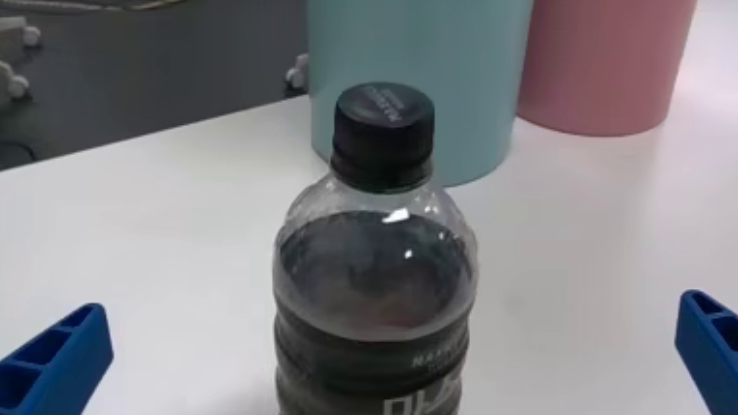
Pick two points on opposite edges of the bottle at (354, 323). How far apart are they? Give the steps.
True span: about 6.1 cm
Edges: (277, 323), (466, 323)
Apparent span = 466 - 277 = 189 px
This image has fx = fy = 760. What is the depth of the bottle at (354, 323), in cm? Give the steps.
Distance from the camera = focal length * true span / apparent span = 760 * 6.1 / 189 = 24.5 cm
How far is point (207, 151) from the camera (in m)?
0.537
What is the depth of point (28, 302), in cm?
39.6
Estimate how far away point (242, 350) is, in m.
0.374
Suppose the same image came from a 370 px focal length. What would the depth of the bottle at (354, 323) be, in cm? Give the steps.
Distance from the camera = focal length * true span / apparent span = 370 * 6.1 / 189 = 11.9 cm
